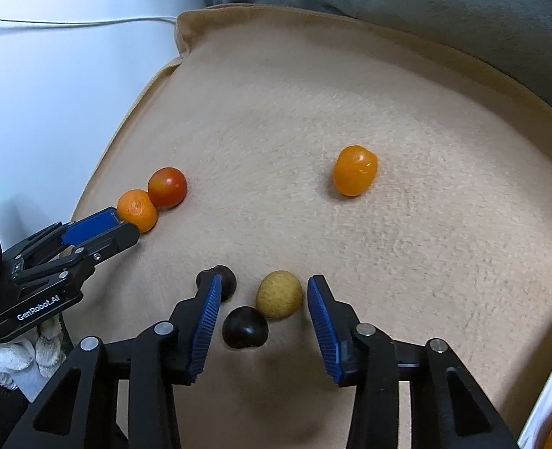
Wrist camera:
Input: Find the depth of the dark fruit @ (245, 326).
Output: 12.5 cm
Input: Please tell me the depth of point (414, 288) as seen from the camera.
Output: 11.1 cm
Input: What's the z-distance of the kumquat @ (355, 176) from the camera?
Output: 12.0 cm
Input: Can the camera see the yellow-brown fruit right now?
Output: yes
